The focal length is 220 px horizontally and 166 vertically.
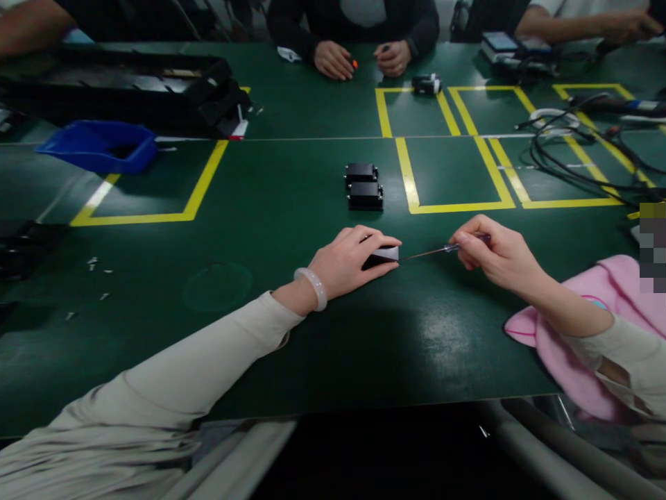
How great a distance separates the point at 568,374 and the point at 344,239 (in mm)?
326

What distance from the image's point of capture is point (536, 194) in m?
0.32

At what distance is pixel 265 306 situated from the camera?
0.26 m

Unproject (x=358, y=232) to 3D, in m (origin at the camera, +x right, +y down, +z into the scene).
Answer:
(0.034, -0.030, 0.277)

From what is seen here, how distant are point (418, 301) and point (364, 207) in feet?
0.71

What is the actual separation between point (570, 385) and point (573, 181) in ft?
1.49

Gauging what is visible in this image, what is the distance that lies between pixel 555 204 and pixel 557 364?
33.3cm

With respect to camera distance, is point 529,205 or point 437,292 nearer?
point 437,292

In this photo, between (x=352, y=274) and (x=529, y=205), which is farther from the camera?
(x=529, y=205)

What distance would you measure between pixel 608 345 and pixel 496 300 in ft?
0.40

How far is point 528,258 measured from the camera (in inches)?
6.76

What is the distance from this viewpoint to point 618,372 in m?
0.14

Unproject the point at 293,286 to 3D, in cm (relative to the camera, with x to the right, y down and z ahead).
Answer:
(-4.2, 5.6, 27.5)

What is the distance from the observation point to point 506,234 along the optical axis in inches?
7.00

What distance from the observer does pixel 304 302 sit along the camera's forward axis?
0.853 ft

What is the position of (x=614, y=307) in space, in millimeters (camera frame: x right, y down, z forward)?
(357, 99, 199)

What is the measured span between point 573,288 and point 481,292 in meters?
0.12

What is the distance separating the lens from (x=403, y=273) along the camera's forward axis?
0.30m

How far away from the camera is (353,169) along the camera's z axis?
0.39m

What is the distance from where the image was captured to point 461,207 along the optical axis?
34.0cm
